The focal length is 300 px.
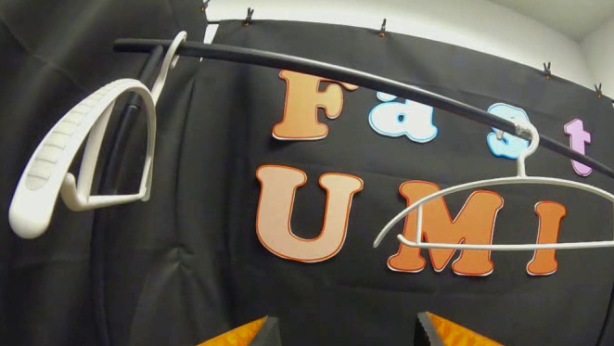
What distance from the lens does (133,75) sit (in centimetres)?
66.4

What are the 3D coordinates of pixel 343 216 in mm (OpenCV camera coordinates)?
(102, 140, 825)

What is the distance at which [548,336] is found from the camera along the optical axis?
0.568 m

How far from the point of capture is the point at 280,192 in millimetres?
880

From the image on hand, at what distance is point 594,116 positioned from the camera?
769 millimetres

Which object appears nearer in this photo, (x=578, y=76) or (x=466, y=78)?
(x=466, y=78)

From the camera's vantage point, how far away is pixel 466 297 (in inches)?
27.05

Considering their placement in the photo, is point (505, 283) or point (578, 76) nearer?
point (505, 283)

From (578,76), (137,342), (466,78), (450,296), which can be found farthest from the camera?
(578,76)

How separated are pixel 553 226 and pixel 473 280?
1.101ft

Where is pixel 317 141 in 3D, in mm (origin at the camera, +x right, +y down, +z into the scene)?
(32, -111, 912)

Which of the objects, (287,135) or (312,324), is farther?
(287,135)

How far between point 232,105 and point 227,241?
51.9 cm

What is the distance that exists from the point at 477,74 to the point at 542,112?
30.4 cm

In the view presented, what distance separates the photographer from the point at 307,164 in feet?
2.935

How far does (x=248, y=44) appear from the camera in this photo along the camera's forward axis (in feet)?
3.480

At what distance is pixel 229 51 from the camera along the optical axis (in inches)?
11.08

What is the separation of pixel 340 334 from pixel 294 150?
2.096 feet

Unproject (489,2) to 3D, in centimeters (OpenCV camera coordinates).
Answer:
(135.3, -157.1, 163.1)

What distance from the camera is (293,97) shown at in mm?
960

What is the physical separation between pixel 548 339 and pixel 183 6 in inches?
69.80

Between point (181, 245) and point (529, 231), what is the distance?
107.7cm

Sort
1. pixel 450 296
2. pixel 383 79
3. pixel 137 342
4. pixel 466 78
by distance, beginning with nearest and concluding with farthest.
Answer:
1. pixel 383 79
2. pixel 137 342
3. pixel 450 296
4. pixel 466 78
